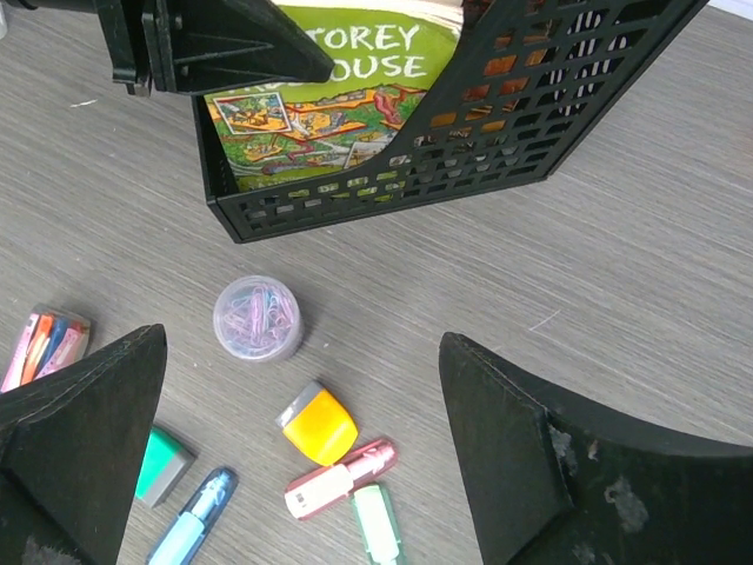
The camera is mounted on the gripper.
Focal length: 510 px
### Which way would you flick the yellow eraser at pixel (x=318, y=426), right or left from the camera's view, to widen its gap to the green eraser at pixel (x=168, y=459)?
right

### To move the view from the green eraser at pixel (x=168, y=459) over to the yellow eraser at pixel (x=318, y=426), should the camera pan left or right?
right

